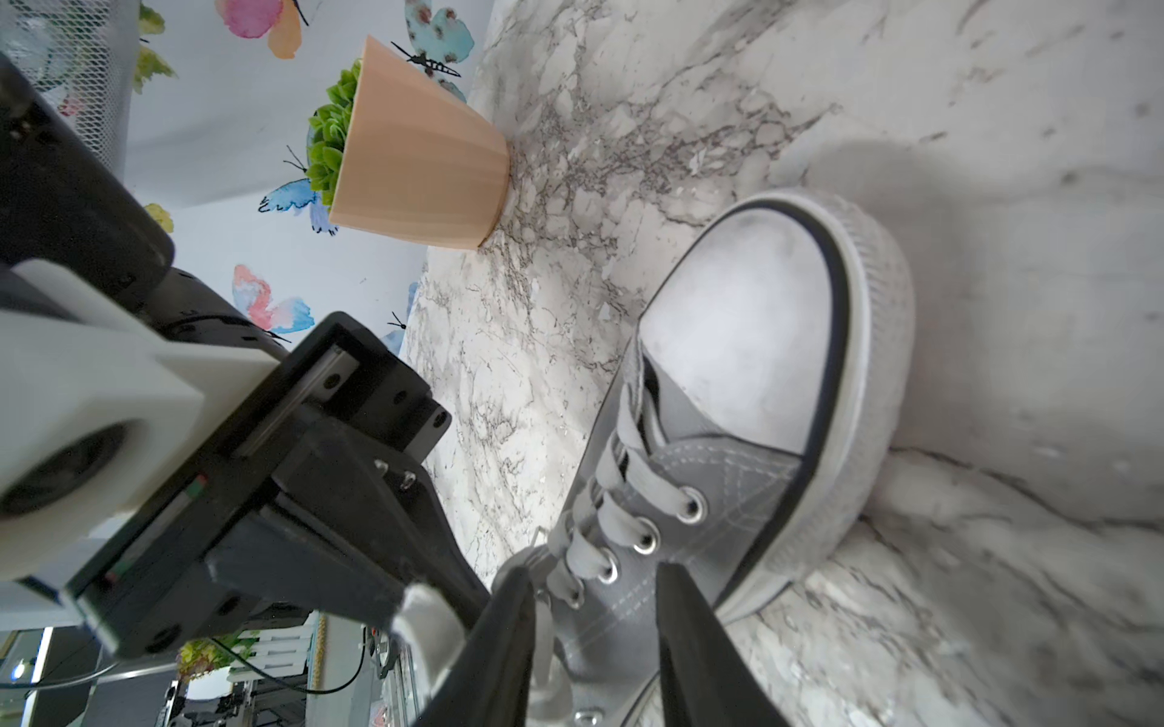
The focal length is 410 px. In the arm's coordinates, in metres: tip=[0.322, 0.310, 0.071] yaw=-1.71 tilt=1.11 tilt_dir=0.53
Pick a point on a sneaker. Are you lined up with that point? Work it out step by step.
Sneaker: pixel (745, 425)
Spot straight below the gripper: (657, 582)
Offset right in the image ≈ 0.030 m
Offset up in the image ≈ 0.036 m
Image right, in the arm's axes = (cos(yaw), sin(yaw)) = (cos(-1.71), sin(-1.71)) = (-0.139, -0.990)
Image up, in the arm's axes = (-sin(yaw), cos(yaw)) = (0.990, -0.139)
Move = offset right · image right + offset up · image up = 0.030 · (-0.139, -0.990) + 0.036 · (0.990, -0.139) = (0.031, -0.035) m
New position = tip + move = (0.322, 0.310) + (0.031, -0.035) = (0.353, 0.275) m
Length of the move = √(0.031² + (-0.035)²) = 0.047 m
Lined up (within 0.02 m)? 0.047 ≥ 0.02, so no
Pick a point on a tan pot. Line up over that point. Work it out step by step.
Tan pot: pixel (422, 185)
Spot straight below the gripper: (657, 582)
Offset right in the image ≈ -0.202 m
Offset up in the image ≈ 0.239 m
Image right, in the arm's axes = (cos(yaw), sin(yaw)) = (cos(-1.71), sin(-1.71)) = (-0.139, -0.990)
Image up, in the arm's axes = (-sin(yaw), cos(yaw)) = (0.990, -0.139)
Move = offset right · image right + offset up · image up = -0.202 · (-0.139, -0.990) + 0.239 · (0.990, -0.139) = (0.265, 0.167) m
New position = tip + move = (0.322, 0.310) + (0.265, 0.167) = (0.587, 0.477) m
Length of the move = √(0.265² + 0.167²) = 0.313 m
Lined up before the move (within 0.02 m)? 0.313 ≥ 0.02, so no
